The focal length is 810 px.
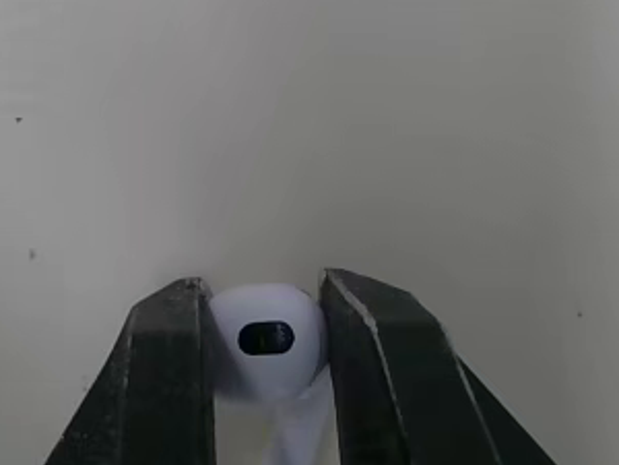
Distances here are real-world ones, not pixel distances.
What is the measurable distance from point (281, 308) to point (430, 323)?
0.02 m

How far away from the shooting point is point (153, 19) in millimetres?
102

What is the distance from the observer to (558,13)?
4.59 inches

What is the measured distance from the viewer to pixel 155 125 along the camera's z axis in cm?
10.4

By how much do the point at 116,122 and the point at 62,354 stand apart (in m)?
0.03

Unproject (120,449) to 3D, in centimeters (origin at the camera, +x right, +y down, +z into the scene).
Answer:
(-1.6, 1.8, 6.7)

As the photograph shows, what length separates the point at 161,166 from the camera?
0.11 m

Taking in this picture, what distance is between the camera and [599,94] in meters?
0.12

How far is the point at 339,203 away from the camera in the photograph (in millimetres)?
112

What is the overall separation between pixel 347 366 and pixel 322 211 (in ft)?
0.09

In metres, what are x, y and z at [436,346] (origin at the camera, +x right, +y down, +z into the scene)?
(0.012, 0.011, 0.078)

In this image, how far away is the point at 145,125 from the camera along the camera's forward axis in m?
0.10

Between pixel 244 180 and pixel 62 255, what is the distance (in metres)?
0.03

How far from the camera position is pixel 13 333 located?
105mm

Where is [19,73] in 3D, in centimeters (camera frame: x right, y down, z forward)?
(-3.8, -2.1, 10.0)

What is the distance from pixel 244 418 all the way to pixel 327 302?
2.1 cm

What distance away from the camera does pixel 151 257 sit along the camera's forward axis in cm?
10.7

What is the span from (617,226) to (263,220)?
0.05 m
